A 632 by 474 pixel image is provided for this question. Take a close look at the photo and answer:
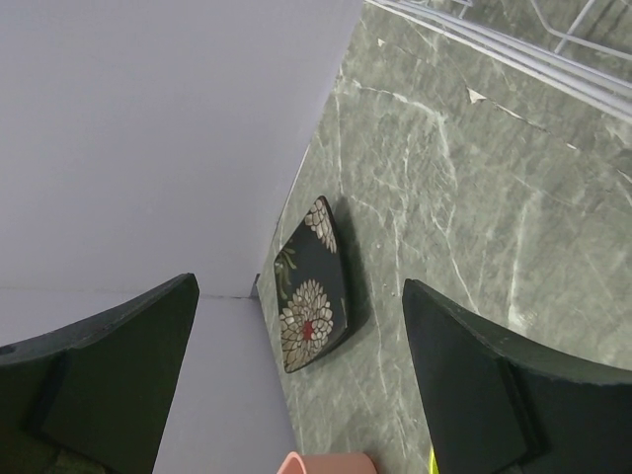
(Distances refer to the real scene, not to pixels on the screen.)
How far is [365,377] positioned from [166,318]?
348 mm

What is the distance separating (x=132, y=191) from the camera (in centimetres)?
61.9

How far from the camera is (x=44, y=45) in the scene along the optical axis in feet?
1.53

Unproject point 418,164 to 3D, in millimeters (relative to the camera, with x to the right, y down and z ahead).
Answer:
(104, -75, 388)

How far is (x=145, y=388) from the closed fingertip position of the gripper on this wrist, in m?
0.06

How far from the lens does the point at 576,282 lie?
24.0cm

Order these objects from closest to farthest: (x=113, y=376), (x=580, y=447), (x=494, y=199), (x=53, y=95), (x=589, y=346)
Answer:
1. (x=580, y=447)
2. (x=113, y=376)
3. (x=589, y=346)
4. (x=494, y=199)
5. (x=53, y=95)

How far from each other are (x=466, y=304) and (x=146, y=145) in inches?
19.74

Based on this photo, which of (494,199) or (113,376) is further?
(494,199)

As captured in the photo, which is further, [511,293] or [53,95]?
[53,95]

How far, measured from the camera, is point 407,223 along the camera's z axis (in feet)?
1.29

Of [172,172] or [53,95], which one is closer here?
[53,95]

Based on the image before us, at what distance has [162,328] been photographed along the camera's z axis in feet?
0.38

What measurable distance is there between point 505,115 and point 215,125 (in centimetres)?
42.9

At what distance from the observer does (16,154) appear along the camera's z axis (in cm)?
53.0

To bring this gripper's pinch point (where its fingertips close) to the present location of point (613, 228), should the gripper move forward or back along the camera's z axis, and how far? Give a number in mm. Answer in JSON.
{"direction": "forward", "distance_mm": 75}

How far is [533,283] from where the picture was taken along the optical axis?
0.870 ft

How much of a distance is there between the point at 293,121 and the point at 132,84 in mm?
241

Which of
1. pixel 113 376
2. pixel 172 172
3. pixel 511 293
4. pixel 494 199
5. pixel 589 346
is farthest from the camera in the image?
pixel 172 172

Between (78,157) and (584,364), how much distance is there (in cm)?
64.4

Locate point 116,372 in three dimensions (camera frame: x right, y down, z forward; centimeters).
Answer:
(-4.7, 3.2, 9.1)

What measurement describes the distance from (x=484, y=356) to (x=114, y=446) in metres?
0.09

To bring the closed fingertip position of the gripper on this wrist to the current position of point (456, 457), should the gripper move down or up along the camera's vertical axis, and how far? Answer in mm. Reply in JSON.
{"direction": "down", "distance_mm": 36}

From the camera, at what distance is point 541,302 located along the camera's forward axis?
0.26 m

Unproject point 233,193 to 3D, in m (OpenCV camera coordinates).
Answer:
(-0.143, -0.082, 0.681)

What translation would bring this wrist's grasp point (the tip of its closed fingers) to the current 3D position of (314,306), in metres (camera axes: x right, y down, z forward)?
(0.006, 0.075, 0.387)

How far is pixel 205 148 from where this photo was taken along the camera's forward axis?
61.4 centimetres
